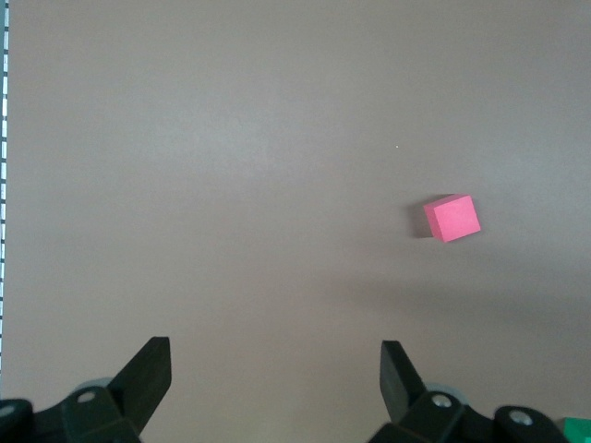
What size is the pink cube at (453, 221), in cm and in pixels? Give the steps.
Actual size ≈ 6.7 cm
Endpoints: (445, 197), (459, 237)
Apparent size = √((459 − 445)² + (237 − 197)²) = 42 px
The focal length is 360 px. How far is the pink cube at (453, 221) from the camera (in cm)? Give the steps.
Depth = focal length × actual size ÷ apparent size = 360 × 6.7 ÷ 42 = 57.4 cm
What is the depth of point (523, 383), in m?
0.640
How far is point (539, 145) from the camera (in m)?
0.591
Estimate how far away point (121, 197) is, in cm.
66.6
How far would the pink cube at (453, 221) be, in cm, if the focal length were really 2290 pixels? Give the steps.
Depth = focal length × actual size ÷ apparent size = 2290 × 6.7 ÷ 42 = 365.3 cm
